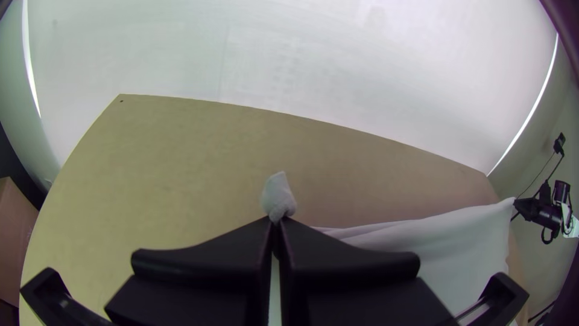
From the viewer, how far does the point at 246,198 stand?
229 millimetres

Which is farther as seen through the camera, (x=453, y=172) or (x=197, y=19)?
(x=453, y=172)

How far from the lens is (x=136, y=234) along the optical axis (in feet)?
0.546

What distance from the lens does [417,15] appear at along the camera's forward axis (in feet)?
0.775

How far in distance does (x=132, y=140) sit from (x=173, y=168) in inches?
3.49

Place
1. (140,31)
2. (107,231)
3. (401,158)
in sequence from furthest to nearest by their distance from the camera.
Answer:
(401,158) > (140,31) > (107,231)

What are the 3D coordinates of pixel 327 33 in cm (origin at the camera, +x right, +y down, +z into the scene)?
(8.3, -21.7, 28.5)

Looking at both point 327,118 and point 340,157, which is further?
point 327,118

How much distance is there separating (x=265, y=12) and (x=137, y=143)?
27.0 centimetres

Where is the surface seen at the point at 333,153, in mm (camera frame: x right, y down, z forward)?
(90, -19, 319)

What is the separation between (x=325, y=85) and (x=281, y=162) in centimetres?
18.3

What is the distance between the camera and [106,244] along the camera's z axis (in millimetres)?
147

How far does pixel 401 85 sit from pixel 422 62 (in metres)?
0.074

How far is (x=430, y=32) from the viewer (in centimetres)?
25.5

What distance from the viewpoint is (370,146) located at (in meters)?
0.363

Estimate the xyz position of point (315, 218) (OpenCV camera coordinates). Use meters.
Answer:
(0.045, 0.061, 0.232)

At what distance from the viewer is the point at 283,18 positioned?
0.266 metres

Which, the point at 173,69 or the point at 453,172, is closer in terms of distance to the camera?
the point at 173,69

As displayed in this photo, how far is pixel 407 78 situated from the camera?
33.7 cm

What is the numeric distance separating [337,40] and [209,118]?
248mm

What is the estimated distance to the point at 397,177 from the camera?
0.323 m

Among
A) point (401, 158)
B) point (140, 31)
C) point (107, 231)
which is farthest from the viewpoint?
point (401, 158)

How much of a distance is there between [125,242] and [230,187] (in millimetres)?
134
